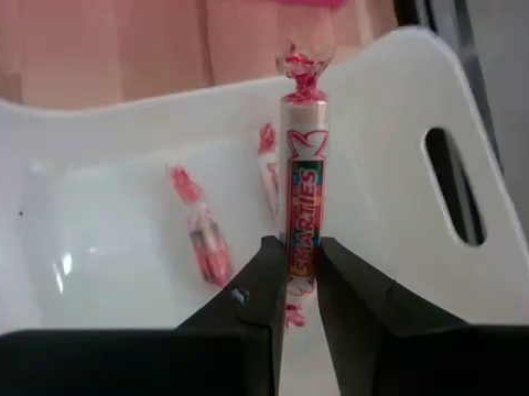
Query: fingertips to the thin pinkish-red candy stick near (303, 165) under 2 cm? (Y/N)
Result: N
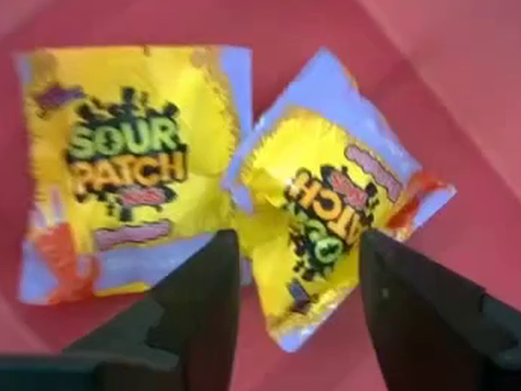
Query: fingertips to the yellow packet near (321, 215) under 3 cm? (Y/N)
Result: N
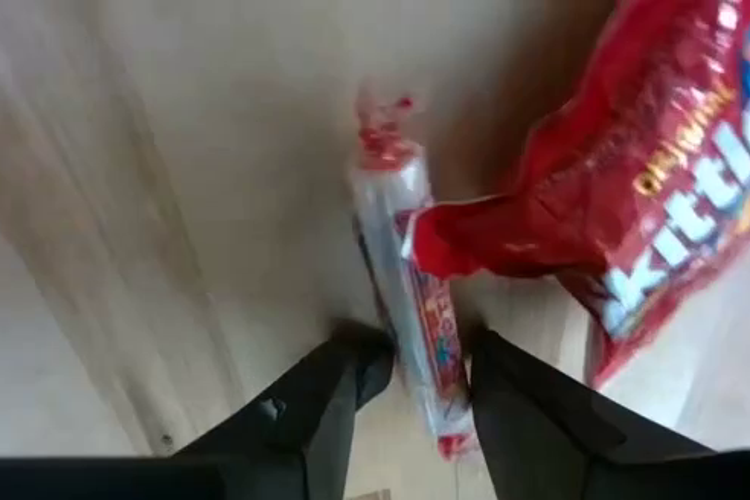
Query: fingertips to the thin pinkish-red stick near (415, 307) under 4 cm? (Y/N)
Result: Y
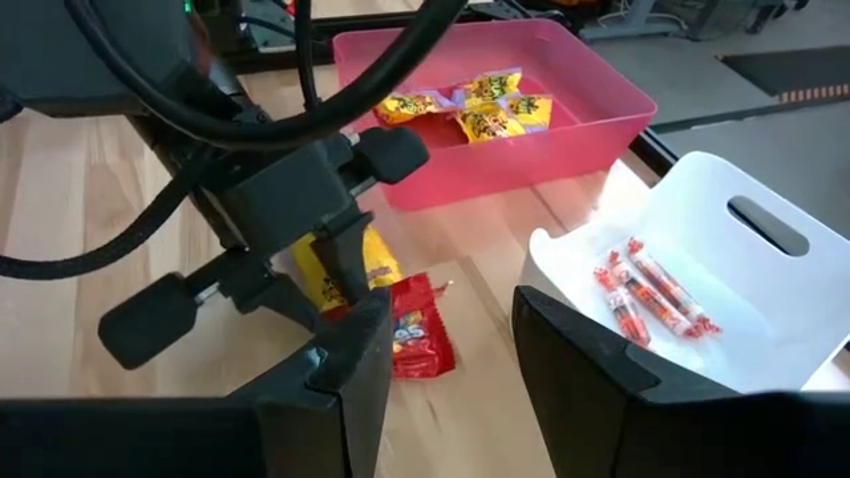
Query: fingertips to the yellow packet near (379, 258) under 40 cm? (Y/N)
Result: Y
